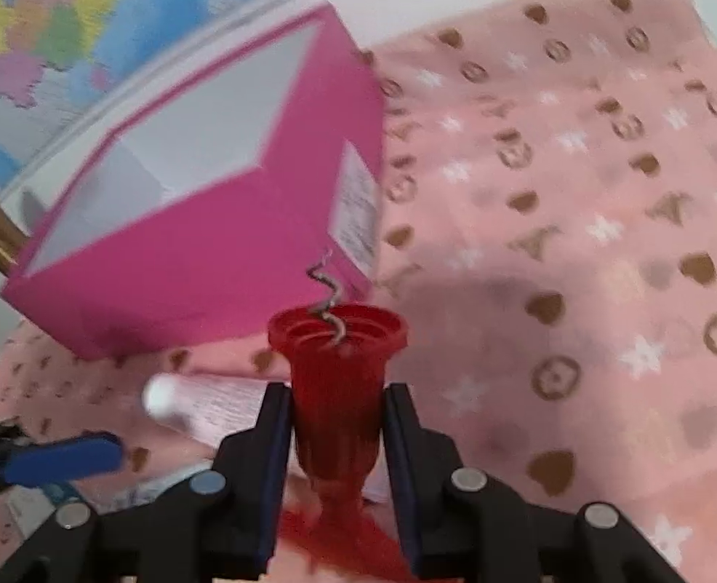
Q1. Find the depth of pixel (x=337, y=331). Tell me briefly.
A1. It's 108 millimetres away.

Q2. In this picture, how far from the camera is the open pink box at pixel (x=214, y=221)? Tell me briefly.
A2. It's roughly 194 millimetres from the lens.

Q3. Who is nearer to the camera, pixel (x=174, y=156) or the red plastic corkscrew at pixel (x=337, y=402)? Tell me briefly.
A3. The red plastic corkscrew at pixel (x=337, y=402) is nearer.

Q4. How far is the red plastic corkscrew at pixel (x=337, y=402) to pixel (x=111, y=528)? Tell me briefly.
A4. Roughly 59 millimetres.

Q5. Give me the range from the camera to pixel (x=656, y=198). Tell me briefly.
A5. Roughly 193 millimetres from the viewpoint.

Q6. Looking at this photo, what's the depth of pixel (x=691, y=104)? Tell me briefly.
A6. Pixel (x=691, y=104) sits about 217 millimetres away.

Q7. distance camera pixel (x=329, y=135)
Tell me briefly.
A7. Its depth is about 236 millimetres.

